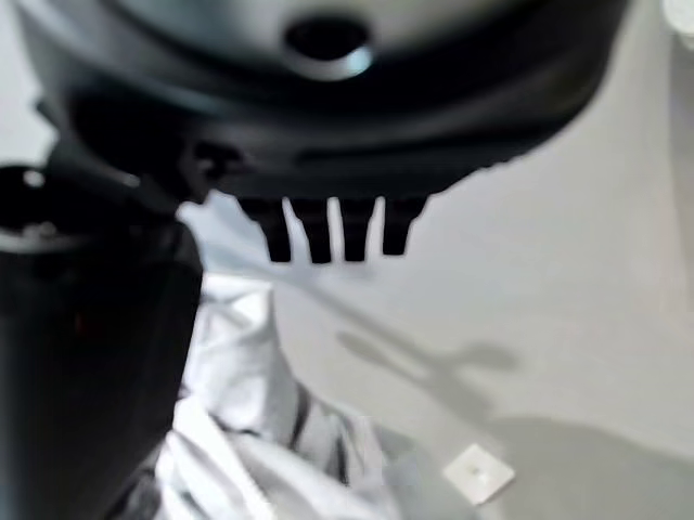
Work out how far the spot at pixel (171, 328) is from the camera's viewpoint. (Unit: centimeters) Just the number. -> 7.5
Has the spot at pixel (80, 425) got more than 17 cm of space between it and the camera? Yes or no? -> No.
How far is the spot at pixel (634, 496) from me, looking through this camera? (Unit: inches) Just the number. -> 19.9
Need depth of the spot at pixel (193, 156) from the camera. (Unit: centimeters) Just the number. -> 6.2
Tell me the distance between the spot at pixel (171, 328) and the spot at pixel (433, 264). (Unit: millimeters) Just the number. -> 427
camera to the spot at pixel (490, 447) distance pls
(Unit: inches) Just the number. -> 20.5
